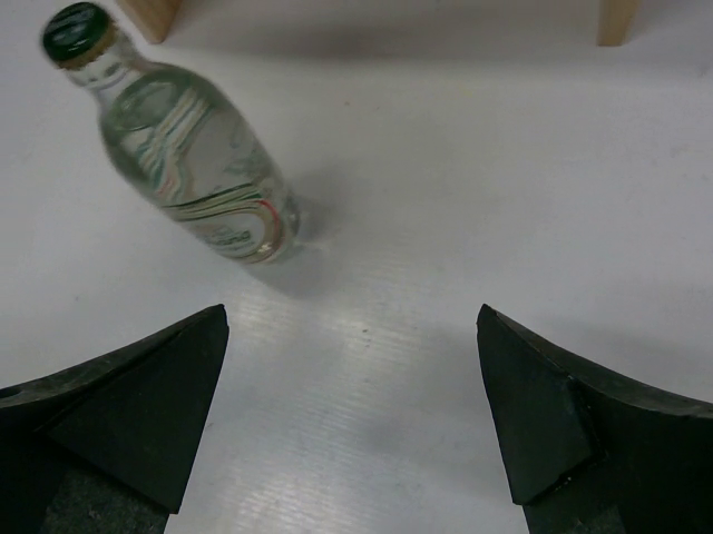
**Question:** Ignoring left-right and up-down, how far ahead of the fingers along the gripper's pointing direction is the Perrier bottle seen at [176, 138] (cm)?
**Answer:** Looks like 8.0 cm.

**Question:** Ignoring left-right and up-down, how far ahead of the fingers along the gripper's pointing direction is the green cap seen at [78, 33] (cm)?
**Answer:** Looks like 7.8 cm.

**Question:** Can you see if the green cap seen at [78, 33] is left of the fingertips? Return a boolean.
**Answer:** true

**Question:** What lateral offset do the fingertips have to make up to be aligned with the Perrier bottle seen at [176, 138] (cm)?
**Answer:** 7.7 cm left, more or less.

